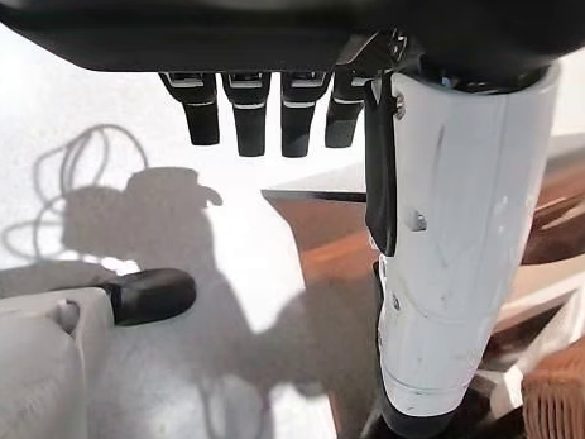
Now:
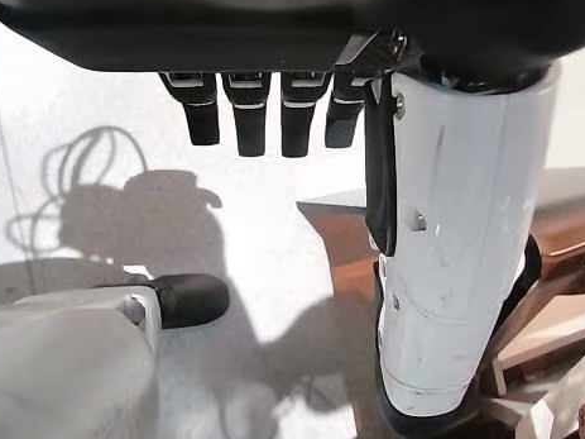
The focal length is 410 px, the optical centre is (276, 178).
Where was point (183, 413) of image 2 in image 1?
[156, 406]
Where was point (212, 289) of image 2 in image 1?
[177, 283]
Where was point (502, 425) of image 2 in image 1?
[477, 396]
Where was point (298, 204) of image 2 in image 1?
[263, 192]
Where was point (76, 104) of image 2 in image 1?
[25, 104]
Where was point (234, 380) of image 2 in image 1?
[206, 371]
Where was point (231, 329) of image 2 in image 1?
[200, 323]
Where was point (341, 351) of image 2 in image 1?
[314, 335]
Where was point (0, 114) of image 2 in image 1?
out of view
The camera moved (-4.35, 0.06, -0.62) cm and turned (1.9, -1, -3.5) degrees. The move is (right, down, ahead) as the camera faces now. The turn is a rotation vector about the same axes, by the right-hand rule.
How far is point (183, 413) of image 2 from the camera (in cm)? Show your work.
Same point in image 1: (156, 406)
Lens distortion: small
Without the rotation = (156, 406) rotated by (-1.9, 1, 3.5) degrees = (147, 415)
Disparity in x = 147 − 183 = -36 px
Pixels from centre = 147 − 276 = -129 px
Depth = (focal length × move right − pixels from centre × move ahead) ÷ disparity = (410 × (-4.35) − (-129) × (-0.62)) ÷ (-36) = (-1783.5 − 79.98) ÷ (-36) = -1863.48 ÷ (-36) = 51.8 cm
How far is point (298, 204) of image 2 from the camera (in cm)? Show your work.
Same point in image 1: (263, 192)
Lens distortion: small
Without the rotation = (263, 192) rotated by (-1.9, 1, 3.5) degrees = (269, 205)
Disparity in x = 269 − 298 = -29 px
Pixels from centre = 269 − 276 = -7 px
Depth = (focal length × move right − pixels from centre × move ahead) ÷ disparity = (410 × (-4.35) − (-7) × (-0.62)) ÷ (-29) = (-1783.5 − 4.34) ÷ (-29) = -1787.84 ÷ (-29) = 61.6 cm
